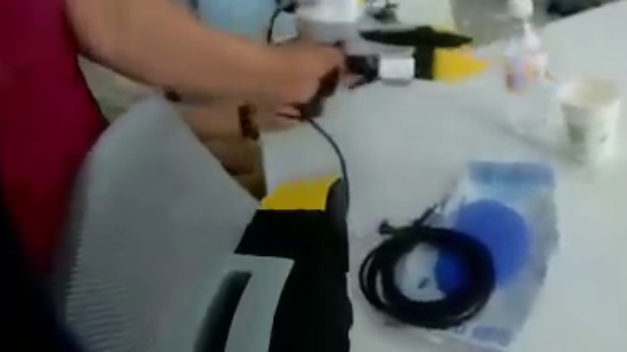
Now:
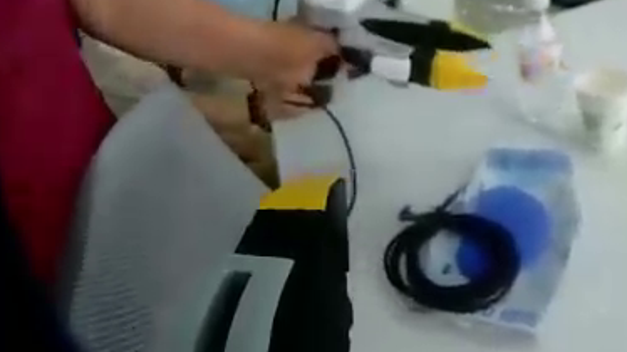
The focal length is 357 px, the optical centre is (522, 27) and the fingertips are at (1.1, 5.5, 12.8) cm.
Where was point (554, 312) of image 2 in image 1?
[529, 330]
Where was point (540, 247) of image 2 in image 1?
[518, 263]
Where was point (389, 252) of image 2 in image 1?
[366, 266]
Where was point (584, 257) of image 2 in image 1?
[563, 272]
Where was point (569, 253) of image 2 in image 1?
[546, 271]
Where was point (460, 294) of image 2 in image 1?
[433, 310]
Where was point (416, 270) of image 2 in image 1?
[391, 286]
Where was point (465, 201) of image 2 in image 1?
[444, 216]
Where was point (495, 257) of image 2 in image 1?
[472, 272]
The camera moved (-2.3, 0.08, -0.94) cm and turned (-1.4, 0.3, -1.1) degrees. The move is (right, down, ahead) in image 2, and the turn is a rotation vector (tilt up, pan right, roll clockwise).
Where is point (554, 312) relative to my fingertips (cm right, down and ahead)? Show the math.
In image 1: (529, 330)
Lens distortion: too large to triangulate
Depth ≈ 20.3 cm
Right of the camera ≈ 2.4 cm
Down from the camera ≈ 21.3 cm
Offset = (right, down, depth) - fingertips = (2.4, 21.3, 20.3) - (1.1, 5.5, 12.8) = (1.3, 15.8, 7.5) cm
Is that point where the fingertips would close? no
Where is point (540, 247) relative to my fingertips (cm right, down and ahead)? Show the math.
In image 1: (518, 263)
Lens distortion: too large to triangulate
Depth ≈ 25.9 cm
Right of the camera ≈ 1.5 cm
Down from the camera ≈ 18.5 cm
Offset = (right, down, depth) - fingertips = (1.5, 18.5, 25.9) - (1.1, 5.5, 12.8) = (0.4, 13.0, 13.1) cm
Is that point where the fingertips would close? no
